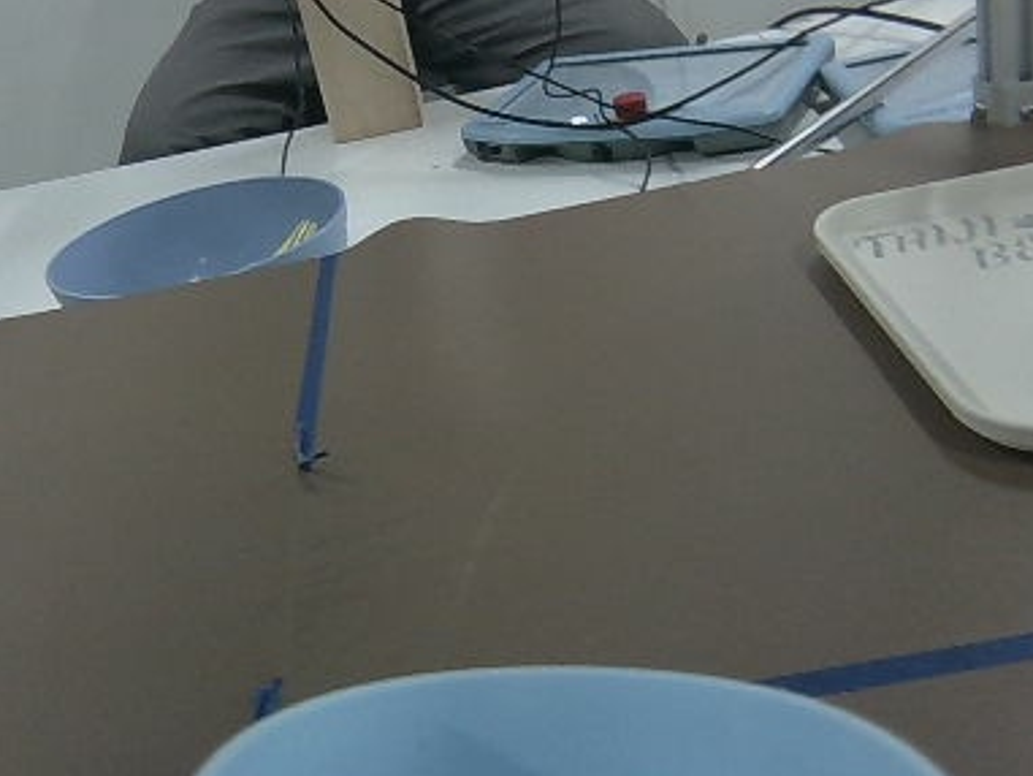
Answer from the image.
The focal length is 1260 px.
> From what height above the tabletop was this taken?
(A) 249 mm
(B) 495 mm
(A)
